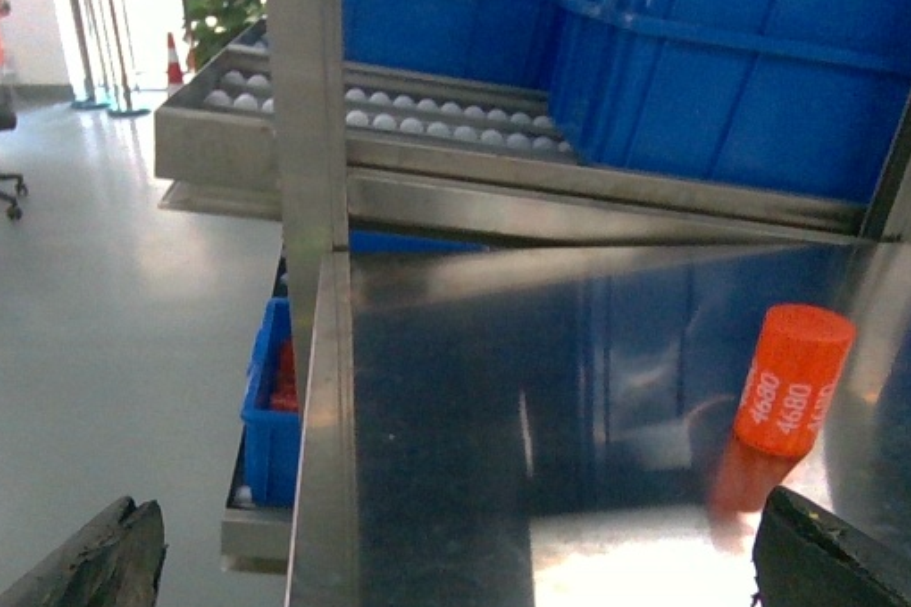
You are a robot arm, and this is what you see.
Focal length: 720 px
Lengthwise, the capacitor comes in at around 9 centimetres.
